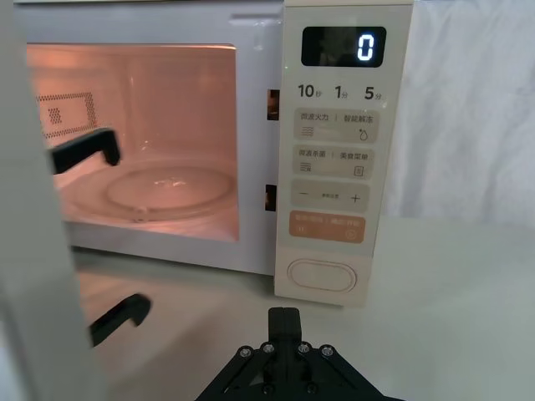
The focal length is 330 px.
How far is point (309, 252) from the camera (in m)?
0.271
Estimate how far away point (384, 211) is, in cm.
57.0
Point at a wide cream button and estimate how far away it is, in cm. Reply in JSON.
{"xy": [322, 274], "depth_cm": 27.7}
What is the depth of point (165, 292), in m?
0.318
